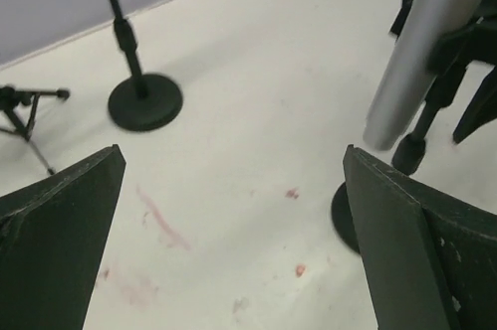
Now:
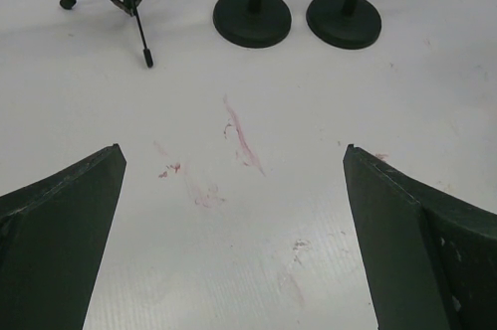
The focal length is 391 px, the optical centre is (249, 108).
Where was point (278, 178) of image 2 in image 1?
[203, 248]
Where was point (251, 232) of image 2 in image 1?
[190, 310]
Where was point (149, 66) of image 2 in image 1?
hidden
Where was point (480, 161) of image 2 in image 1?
hidden
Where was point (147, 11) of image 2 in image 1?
[45, 129]
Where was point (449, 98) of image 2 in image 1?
[340, 114]
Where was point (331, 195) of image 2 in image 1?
[255, 245]
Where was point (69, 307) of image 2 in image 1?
on the gripper
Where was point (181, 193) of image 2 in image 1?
[115, 297]
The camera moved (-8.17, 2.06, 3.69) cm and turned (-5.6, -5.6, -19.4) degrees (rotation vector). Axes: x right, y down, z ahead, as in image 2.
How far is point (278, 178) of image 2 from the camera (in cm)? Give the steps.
Same point in image 1: (203, 248)
Lens distortion: small
Corrected for the turn = (203, 248) rotated by (5.6, 5.6, 19.4) degrees = (206, 190)
Disparity in x = 206 − 278 = -72 px
Pixels from centre = 206 − 249 = -43 px
Depth = (focal length × move right − pixels from centre × move ahead) ÷ disparity = (391 × (-8.17) − (-43) × 3.69) ÷ (-72) = (-3194.47 − (-158.67)) ÷ (-72) = -3035.8 ÷ (-72) = 42.2 cm
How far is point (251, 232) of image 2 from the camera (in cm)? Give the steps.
Same point in image 1: (190, 310)
Lens distortion: small
Corrected for the turn = (190, 310) rotated by (5.6, 5.6, 19.4) degrees = (176, 239)
Disparity in x = 176 − 251 = -75 px
Pixels from centre = 176 − 249 = -73 px
Depth = (focal length × move right − pixels from centre × move ahead) ÷ disparity = (391 × (-8.17) − (-73) × 3.69) ÷ (-75) = (-3194.47 − (-269.37)) ÷ (-75) = -2925.1 ÷ (-75) = 39.0 cm
